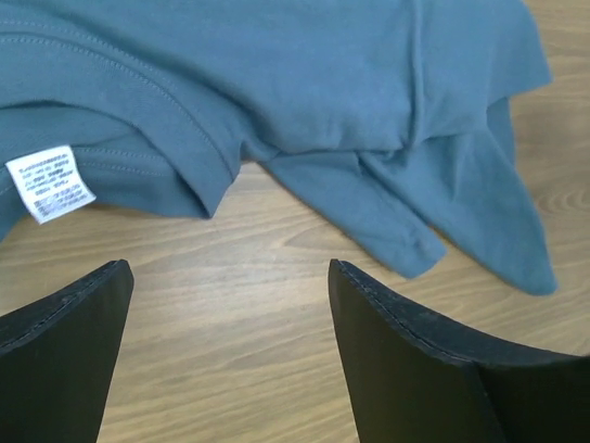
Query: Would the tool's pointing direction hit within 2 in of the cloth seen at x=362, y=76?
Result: No.
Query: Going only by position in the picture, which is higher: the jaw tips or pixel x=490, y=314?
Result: The jaw tips.
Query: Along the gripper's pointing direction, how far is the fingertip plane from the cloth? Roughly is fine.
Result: 5 in.
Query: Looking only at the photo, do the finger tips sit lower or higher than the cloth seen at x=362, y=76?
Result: Lower.
